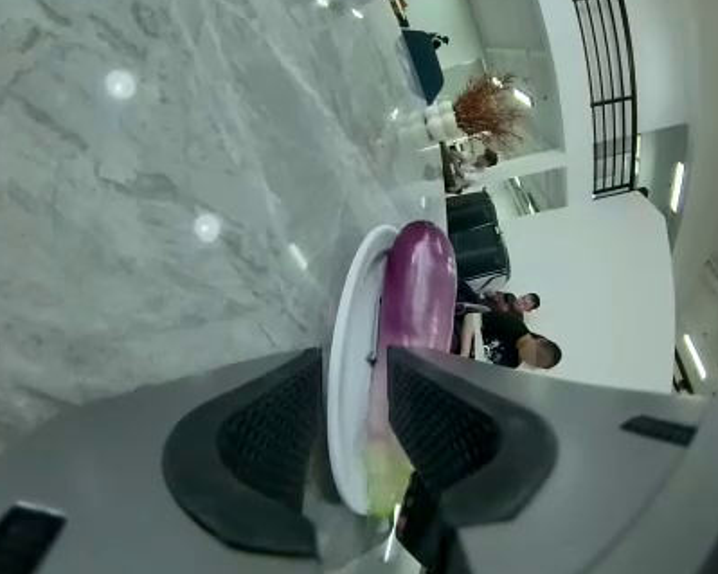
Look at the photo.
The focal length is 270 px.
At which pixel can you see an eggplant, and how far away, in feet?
(420, 283), 0.5 ft
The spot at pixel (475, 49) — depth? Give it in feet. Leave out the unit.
15.6
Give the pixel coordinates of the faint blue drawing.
not visible
